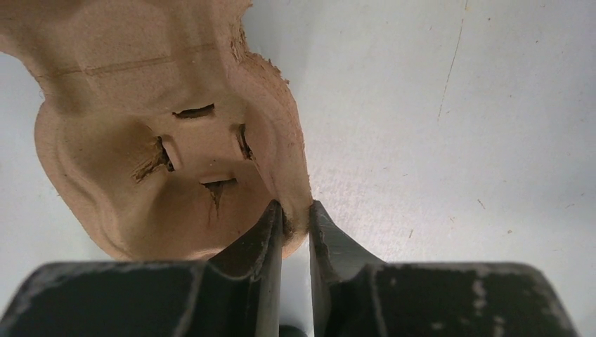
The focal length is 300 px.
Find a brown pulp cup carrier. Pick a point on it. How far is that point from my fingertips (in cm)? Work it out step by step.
Where the fingertips would meet: at (296, 205), depth ≈ 14.9 cm
Brown pulp cup carrier: at (170, 143), depth ≈ 14.8 cm
Ahead = object depth − fingertip depth = 14.8 − 14.9 = -0.1 cm
Right of the fingertips ≈ -6.2 cm
Down from the fingertips ≈ -3.1 cm
Total distance = √(ahead² + right² + down²) = √((-0.1)² + (-6.2)² + (-3.1)²) = 6.9 cm
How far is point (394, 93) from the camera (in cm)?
20.1
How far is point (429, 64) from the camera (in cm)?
19.4
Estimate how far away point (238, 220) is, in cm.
15.5
